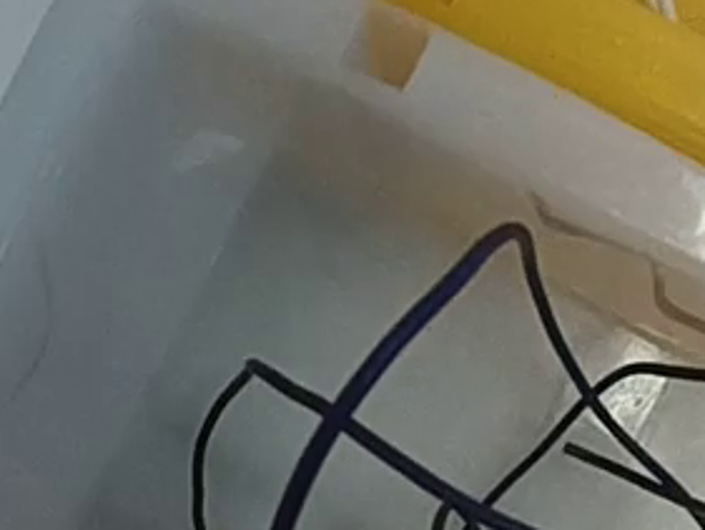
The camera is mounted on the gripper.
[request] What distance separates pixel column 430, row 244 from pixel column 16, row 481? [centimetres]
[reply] They're about 8.3 centimetres apart.
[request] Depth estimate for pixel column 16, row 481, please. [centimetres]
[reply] I'd estimate 10.9 centimetres.
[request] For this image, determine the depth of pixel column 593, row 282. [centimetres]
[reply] Its depth is about 12.5 centimetres.
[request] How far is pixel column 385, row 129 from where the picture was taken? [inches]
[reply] Depth: 3.5 inches.
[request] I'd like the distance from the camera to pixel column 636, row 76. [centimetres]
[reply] 7.8 centimetres, roughly.
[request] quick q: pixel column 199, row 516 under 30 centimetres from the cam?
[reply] yes
